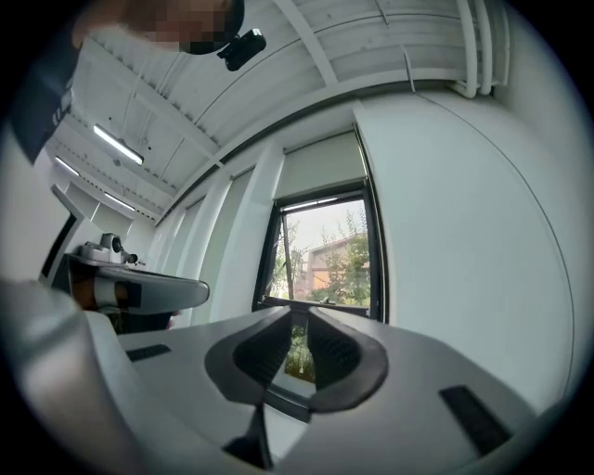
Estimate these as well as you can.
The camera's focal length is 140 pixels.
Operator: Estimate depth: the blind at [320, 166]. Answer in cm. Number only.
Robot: 104.1
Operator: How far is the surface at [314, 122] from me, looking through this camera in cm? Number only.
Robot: 109.0
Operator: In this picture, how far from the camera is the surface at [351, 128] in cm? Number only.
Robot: 103.3
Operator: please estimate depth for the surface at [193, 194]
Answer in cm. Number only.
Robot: 231.8
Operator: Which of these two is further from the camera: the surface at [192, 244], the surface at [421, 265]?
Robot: surface at [192, 244]
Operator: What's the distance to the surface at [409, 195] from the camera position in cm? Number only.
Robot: 41.8
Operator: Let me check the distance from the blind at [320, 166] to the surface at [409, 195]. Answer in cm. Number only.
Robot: 78.3
